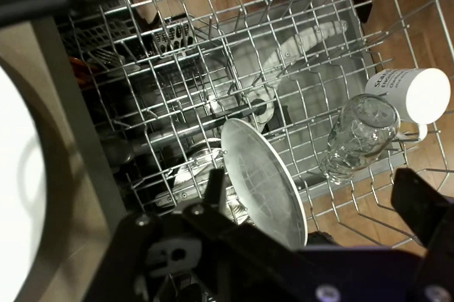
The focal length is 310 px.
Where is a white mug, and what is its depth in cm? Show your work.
Position in the image: (426, 95)
Edges: (390, 69), (441, 115)
Size in pixels = sqrt((441 - 390)^2 + (115 - 69)^2) = 69 px
Physical size ≈ 10.5 cm
Distance = focal length * physical size / size in pixels = 310 * 10.5 / 69 = 47.2 cm
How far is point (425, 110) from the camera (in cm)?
45.5
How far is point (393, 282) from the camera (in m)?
0.083
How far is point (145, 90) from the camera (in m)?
0.502
